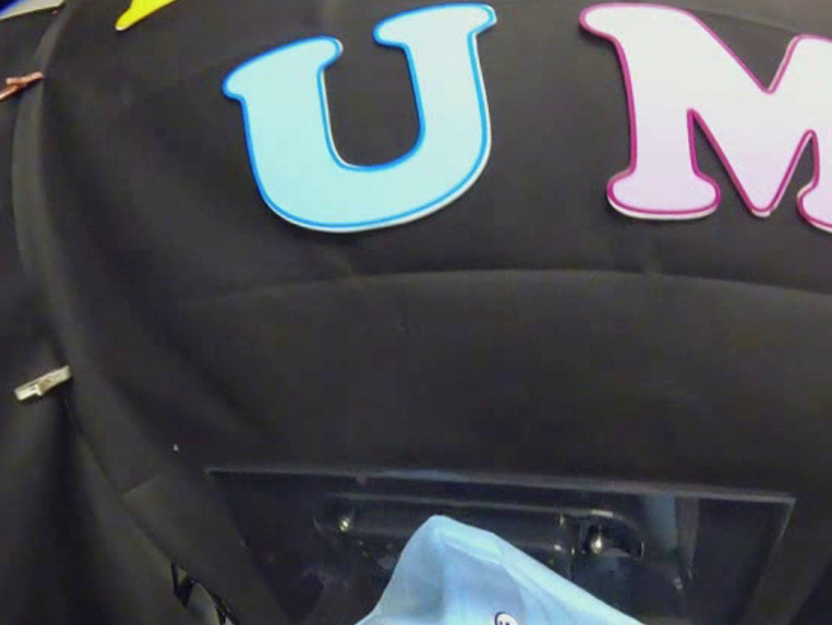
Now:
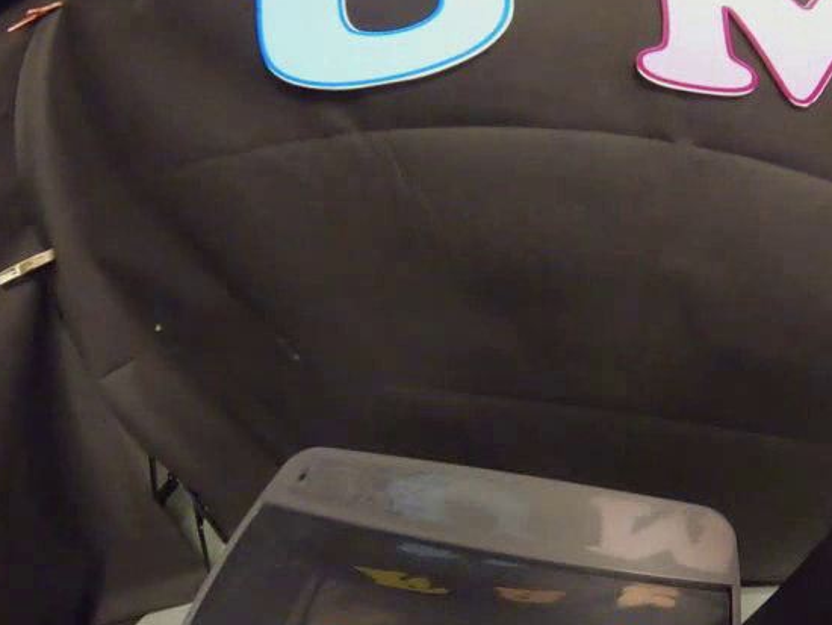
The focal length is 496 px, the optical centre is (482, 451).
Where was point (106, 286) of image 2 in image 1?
[123, 407]
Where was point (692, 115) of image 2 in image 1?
[660, 242]
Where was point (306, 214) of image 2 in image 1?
[315, 353]
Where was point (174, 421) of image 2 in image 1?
[196, 530]
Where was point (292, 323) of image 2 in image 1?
[308, 450]
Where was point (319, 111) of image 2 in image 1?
[318, 250]
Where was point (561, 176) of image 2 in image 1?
[543, 317]
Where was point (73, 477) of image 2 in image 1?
[98, 579]
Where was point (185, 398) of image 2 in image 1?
[206, 511]
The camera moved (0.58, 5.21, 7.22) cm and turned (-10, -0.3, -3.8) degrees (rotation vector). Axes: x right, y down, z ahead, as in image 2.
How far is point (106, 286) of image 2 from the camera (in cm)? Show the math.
In image 1: (123, 407)
Lens distortion: too large to triangulate
Depth: about 56.9 cm
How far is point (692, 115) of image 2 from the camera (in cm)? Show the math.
In image 1: (660, 242)
Lens distortion: too large to triangulate
Depth: about 31.4 cm
